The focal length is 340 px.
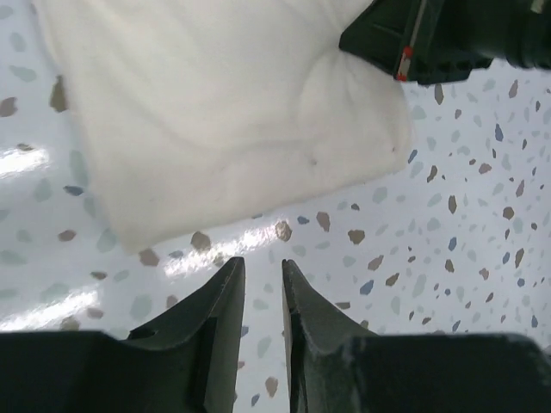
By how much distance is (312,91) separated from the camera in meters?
0.28

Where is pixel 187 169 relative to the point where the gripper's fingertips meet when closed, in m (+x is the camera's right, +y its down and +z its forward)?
(-0.063, -0.055, 0.107)

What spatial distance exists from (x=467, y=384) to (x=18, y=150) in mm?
267

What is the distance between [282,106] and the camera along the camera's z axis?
27.3 cm

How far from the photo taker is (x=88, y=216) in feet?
0.77

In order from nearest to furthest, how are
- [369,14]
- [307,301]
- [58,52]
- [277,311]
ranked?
[307,301], [58,52], [369,14], [277,311]

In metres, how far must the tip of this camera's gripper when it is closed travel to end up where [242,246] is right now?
0.14

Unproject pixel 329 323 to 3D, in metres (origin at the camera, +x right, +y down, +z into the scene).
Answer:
(0.011, 0.027, 0.078)

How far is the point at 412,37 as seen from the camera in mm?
190

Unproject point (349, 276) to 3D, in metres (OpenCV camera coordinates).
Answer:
(0.067, 0.066, 0.328)

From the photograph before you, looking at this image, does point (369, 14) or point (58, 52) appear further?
point (369, 14)

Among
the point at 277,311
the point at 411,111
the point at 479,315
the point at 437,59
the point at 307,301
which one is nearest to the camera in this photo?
the point at 307,301

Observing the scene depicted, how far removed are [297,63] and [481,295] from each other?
0.35 metres

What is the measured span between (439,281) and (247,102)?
0.29 metres

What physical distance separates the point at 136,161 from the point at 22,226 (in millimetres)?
84

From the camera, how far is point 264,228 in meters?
0.29

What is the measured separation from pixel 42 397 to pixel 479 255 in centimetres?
45.1

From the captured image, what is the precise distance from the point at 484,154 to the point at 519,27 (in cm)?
25.3

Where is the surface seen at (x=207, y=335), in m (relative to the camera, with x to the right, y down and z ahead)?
(-0.017, 0.030, 0.079)

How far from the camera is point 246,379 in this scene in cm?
29.9

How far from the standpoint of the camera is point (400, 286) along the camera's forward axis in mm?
355

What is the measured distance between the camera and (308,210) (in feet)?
0.99

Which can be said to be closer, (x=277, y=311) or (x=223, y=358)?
(x=223, y=358)

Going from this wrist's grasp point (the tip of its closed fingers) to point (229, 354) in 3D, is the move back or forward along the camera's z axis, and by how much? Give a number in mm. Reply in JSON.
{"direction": "back", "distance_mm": 35}

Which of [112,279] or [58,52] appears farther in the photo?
[112,279]

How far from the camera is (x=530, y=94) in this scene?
0.39 meters

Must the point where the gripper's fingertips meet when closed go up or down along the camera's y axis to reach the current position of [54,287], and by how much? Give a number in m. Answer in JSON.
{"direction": "down", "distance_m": 0.030}
